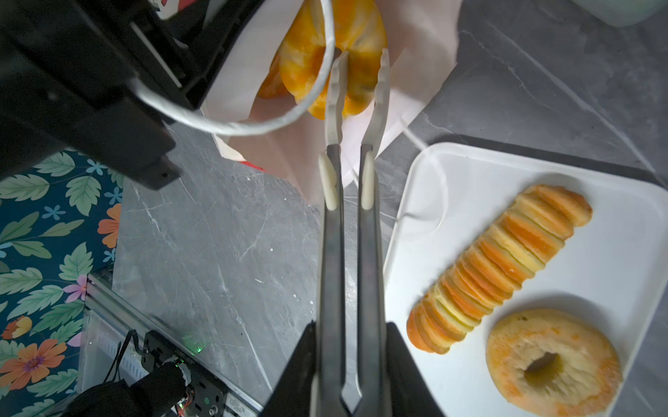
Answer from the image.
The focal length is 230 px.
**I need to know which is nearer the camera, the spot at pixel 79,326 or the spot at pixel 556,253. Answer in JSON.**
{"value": "spot at pixel 556,253"}

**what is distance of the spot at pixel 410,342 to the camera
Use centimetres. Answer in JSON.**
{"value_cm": 27.5}

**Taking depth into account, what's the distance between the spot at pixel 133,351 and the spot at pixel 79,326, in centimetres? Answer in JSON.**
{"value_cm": 20.4}

